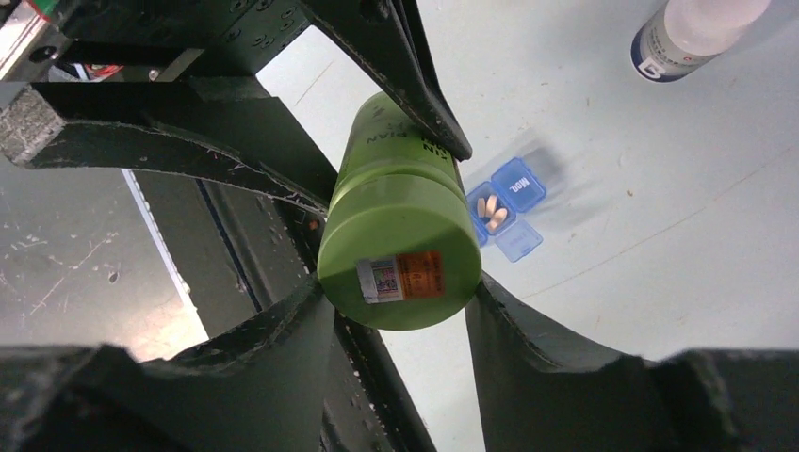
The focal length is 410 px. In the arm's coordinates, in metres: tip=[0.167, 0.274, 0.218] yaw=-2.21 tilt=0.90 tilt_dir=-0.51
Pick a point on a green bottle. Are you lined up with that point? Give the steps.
Green bottle: pixel (400, 250)
Where the gripper would land, going straight down: (401, 274)
Gap right in the picture ≈ 0.006 m
Gap up in the picture ≈ 0.011 m
Picture right, in the arm's axes = (cos(yaw), sin(yaw)) = (cos(-2.21), sin(-2.21)) = (-0.597, -0.803)
Picture up, in the arm's axes = (-sin(yaw), cos(yaw)) = (0.803, -0.597)
Move = gap right × picture right + gap up × picture up = 0.006 × (-0.597, -0.803) + 0.011 × (0.803, -0.597) = (0.005, -0.011) m
New position = tip + move = (0.167, 0.274) + (0.005, -0.011) = (0.172, 0.263) m
Length of the move = √(0.005² + (-0.011)²) = 0.012 m
Lined up (within 0.02 m)? 0.012 < 0.02, so yes
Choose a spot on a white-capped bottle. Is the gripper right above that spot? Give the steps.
White-capped bottle: pixel (694, 28)
Where the gripper would land, going straight down: (401, 274)
Gap right in the picture ≈ 0.162 m
Gap up in the picture ≈ 0.141 m
Picture right, in the arm's axes = (cos(yaw), sin(yaw)) = (cos(-2.21), sin(-2.21)) = (-0.597, -0.803)
Picture up, in the arm's axes = (-sin(yaw), cos(yaw)) = (0.803, -0.597)
Move = gap right × picture right + gap up × picture up = 0.162 × (-0.597, -0.803) + 0.141 × (0.803, -0.597) = (0.017, -0.214) m
New position = tip + move = (0.167, 0.274) + (0.017, -0.214) = (0.184, 0.060) m
Length of the move = √(0.017² + (-0.214)²) = 0.215 m
Lined up (within 0.02 m)? 0.215 ≥ 0.02, so no
